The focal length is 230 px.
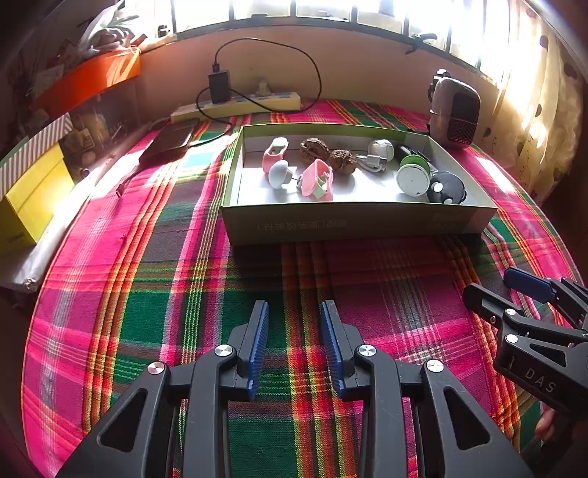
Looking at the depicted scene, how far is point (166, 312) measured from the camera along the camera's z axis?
125 millimetres

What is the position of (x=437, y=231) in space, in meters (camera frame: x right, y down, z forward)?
(0.122, -0.016, 0.164)

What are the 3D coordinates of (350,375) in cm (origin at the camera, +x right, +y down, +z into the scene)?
(2.0, 4.5, 7.0)

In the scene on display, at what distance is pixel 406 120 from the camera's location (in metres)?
0.401

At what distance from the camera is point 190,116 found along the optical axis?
13.63 inches

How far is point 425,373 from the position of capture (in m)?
0.062

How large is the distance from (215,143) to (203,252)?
193 mm

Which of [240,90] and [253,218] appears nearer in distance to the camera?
[253,218]

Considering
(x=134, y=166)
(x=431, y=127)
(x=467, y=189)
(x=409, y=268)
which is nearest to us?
(x=409, y=268)

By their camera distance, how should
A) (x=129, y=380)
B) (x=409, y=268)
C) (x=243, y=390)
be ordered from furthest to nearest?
(x=409, y=268) → (x=129, y=380) → (x=243, y=390)

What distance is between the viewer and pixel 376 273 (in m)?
0.146

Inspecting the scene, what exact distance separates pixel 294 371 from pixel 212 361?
0.053 meters

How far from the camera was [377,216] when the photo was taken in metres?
0.146

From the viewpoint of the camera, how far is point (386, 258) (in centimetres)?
15.4

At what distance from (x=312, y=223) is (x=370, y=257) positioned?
0.049 metres

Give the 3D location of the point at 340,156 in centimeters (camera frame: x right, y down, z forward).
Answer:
(4.4, -9.0, 20.1)

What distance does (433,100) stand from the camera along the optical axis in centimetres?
27.3

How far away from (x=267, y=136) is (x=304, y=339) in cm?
21.5

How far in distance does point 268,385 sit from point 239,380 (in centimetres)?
4.2

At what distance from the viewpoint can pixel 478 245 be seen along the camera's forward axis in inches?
6.45

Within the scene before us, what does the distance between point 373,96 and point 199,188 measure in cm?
51.0

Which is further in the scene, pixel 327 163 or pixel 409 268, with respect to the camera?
pixel 327 163
